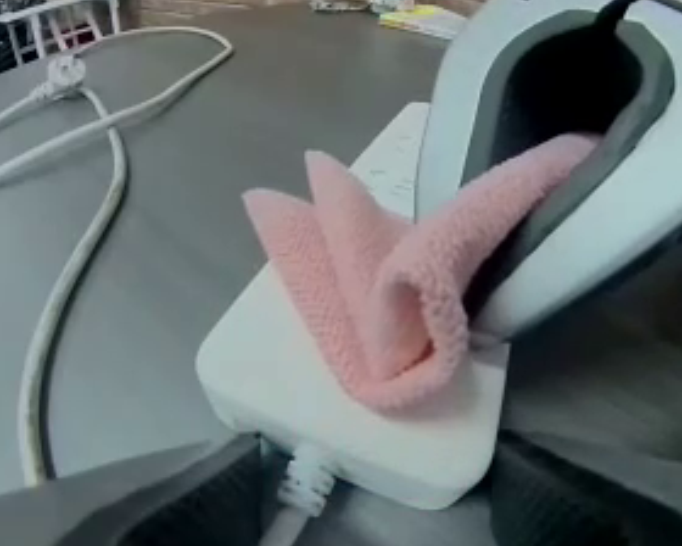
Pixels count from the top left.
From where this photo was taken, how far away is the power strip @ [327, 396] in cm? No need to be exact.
9 cm
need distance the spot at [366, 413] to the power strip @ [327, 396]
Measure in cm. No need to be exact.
1 cm
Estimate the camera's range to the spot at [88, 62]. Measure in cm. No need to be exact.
40 cm
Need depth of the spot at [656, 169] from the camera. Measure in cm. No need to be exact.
7 cm
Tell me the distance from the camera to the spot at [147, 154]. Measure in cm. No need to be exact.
23 cm
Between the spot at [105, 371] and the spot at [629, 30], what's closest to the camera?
The spot at [629, 30]
